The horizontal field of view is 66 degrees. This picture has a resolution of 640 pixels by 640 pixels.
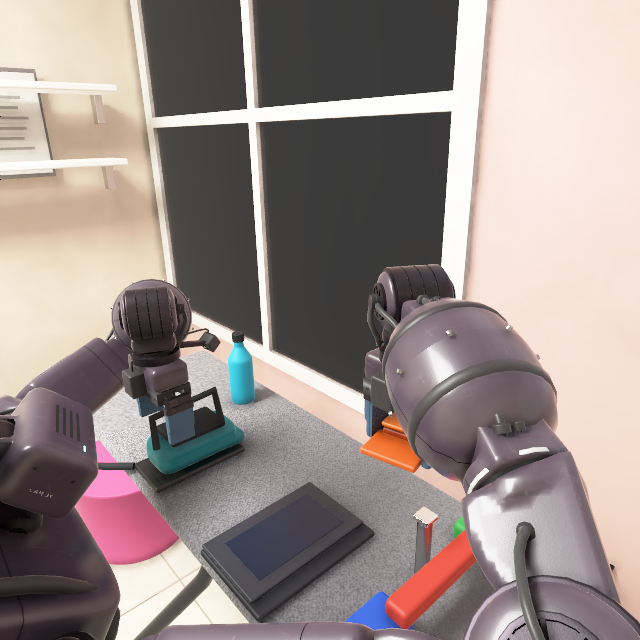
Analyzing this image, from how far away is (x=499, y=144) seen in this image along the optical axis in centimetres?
126.7

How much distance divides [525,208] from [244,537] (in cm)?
101.1

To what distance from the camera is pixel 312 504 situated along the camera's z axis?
0.950 m

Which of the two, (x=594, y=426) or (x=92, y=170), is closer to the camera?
(x=594, y=426)

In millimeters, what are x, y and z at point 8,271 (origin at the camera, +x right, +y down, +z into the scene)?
(-1559, -243, 2474)

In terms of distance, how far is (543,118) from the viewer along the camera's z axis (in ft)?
3.842

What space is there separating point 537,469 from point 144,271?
2.906 meters

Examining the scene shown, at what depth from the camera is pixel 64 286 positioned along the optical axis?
2.666 m

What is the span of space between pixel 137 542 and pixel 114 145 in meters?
1.986

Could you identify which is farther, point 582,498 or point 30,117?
point 30,117

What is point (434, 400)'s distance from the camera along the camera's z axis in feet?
1.192

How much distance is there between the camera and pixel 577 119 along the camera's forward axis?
1117 millimetres

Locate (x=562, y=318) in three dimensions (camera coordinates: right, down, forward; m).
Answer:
(0.616, -0.004, 1.255)

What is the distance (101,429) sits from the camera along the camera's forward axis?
49.36 inches

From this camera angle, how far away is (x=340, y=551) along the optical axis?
85.5cm

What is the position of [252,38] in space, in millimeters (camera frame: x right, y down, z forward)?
(-256, -1067, 1875)

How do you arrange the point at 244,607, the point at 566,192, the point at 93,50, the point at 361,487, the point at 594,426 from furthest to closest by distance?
1. the point at 93,50
2. the point at 594,426
3. the point at 566,192
4. the point at 361,487
5. the point at 244,607

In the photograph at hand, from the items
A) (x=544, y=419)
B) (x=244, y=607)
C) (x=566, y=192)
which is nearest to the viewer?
(x=544, y=419)

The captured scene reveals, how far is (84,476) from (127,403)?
0.924 m

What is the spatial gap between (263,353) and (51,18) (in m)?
1.869

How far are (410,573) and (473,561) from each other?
0.114 m

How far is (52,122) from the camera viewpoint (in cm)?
243.9

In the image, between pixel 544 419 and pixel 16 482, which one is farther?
pixel 16 482
